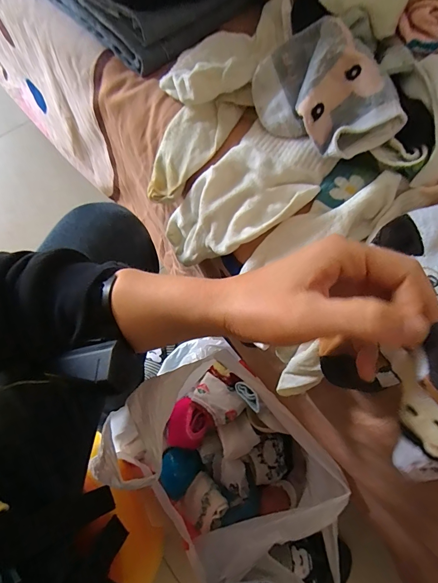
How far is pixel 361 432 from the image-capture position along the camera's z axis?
1.025 ft

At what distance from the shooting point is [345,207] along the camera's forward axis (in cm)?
28.1

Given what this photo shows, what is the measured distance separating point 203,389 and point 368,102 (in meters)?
0.495

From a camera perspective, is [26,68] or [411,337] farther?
[26,68]

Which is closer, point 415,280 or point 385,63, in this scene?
point 415,280

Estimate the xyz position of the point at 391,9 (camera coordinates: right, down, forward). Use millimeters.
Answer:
(133, -217, 263)

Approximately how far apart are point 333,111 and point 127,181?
0.314m

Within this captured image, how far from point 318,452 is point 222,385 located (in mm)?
230

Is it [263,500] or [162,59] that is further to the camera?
[263,500]

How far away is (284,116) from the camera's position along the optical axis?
0.295 metres

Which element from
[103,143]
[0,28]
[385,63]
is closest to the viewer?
[385,63]

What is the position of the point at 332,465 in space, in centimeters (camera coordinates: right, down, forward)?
(13.5, 20.8, 40.8)

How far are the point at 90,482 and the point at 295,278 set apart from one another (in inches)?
16.54

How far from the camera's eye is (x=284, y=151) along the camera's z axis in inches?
11.83

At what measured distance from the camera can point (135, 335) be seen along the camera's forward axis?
254 millimetres

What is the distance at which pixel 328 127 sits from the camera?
276 millimetres

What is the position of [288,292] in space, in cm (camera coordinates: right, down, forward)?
(3.8, 0.1, 18.8)

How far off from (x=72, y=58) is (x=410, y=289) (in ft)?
1.402

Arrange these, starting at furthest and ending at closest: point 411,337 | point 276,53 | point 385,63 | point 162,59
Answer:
point 162,59 → point 276,53 → point 385,63 → point 411,337

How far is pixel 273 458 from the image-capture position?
605 mm

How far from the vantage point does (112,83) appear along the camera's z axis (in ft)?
1.229

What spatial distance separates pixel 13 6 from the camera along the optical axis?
1.413ft

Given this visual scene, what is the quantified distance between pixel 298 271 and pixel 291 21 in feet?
0.879
